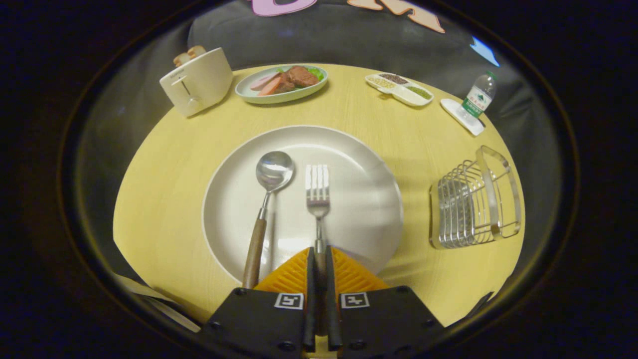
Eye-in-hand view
(1) Where along the depth axis is the plate at [348, 149], counting from the camera in cm?
Solution: approximately 20.2 cm
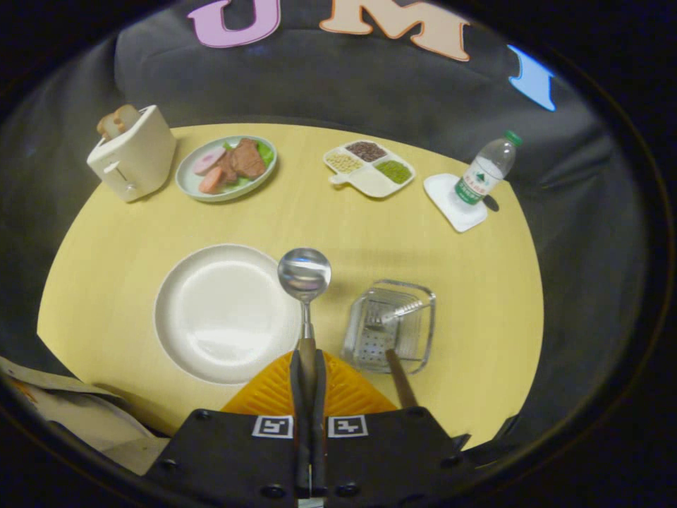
(2) Where along the depth axis is the spot at pixel [384, 108], counting from the camera in cm?
Solution: approximately 50.4 cm
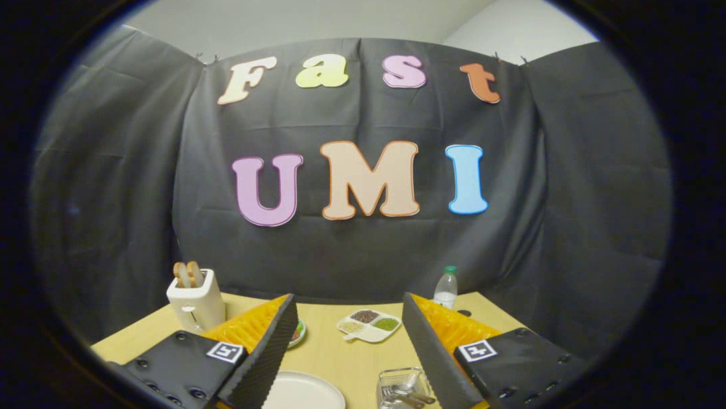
(3) Where along the depth axis is the pale wooden bench at [351, 357], counting from the camera in cm?
Solution: approximately 42.5 cm
